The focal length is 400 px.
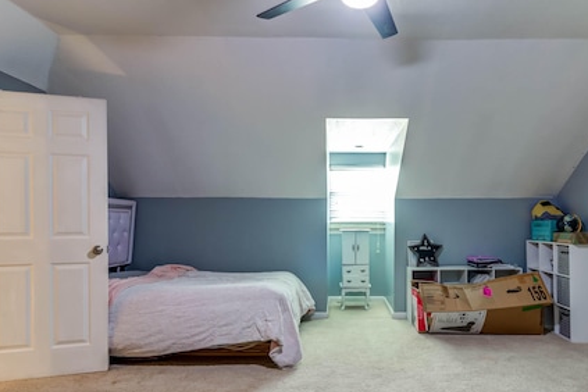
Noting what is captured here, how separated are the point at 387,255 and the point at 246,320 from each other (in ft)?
8.56

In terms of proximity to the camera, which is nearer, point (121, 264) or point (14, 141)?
point (14, 141)

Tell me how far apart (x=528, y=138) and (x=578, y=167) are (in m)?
0.74

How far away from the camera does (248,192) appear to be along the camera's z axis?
4.85m

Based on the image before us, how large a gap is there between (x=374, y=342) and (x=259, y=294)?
1247mm

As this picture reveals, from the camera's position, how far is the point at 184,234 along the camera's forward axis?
4.96 m

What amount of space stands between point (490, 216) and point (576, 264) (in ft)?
4.20

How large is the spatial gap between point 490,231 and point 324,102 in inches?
101

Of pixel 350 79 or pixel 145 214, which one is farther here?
pixel 145 214

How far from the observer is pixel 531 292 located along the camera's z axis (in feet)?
11.7

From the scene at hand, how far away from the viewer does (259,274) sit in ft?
14.1

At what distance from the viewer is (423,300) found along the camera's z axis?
12.2ft

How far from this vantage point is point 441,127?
13.0 ft

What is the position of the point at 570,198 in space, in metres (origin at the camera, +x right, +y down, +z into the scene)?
(3.17, 0.02, 4.15)

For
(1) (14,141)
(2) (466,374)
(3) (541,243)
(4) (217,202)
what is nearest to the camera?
(2) (466,374)

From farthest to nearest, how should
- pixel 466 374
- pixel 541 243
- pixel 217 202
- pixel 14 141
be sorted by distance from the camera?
pixel 217 202 → pixel 541 243 → pixel 14 141 → pixel 466 374

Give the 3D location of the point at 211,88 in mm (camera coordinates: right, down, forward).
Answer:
(-722, -974, 3907)

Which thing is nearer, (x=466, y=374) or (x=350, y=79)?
(x=466, y=374)

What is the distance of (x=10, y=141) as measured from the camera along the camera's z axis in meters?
3.18

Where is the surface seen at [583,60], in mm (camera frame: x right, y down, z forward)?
(2531, -1186, 3246)

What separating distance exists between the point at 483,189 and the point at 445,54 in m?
1.86

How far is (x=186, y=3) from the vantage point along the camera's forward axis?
9.76 feet

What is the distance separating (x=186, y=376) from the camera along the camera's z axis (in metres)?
2.97
